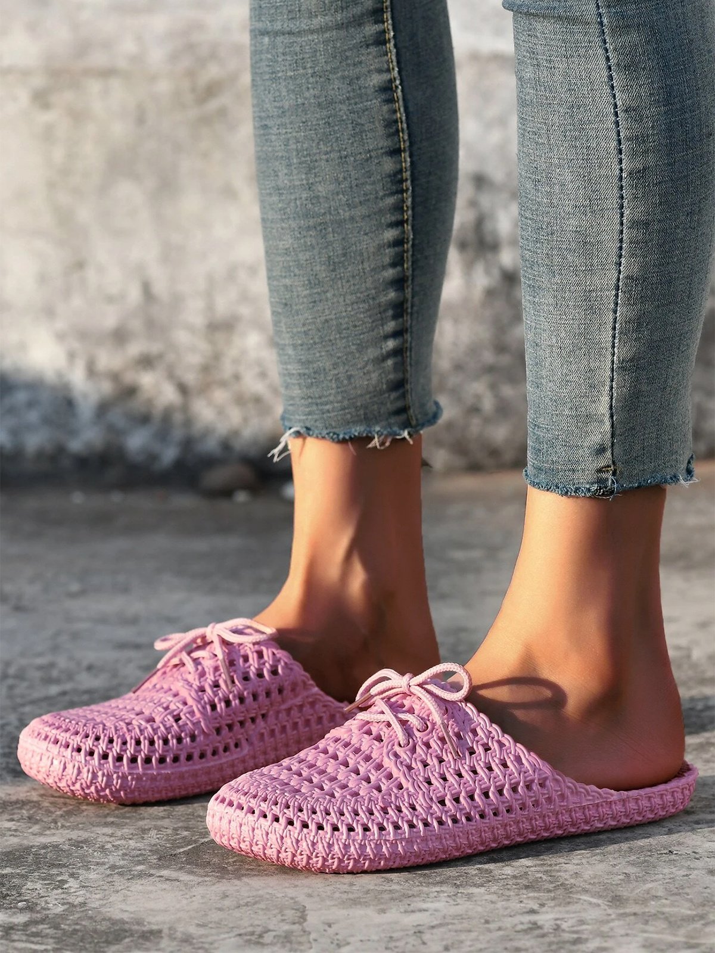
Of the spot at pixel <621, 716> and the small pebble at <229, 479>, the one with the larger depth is the small pebble at <229, 479>.
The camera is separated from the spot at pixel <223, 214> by 4 ft.
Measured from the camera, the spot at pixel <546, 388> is 2 ft away.
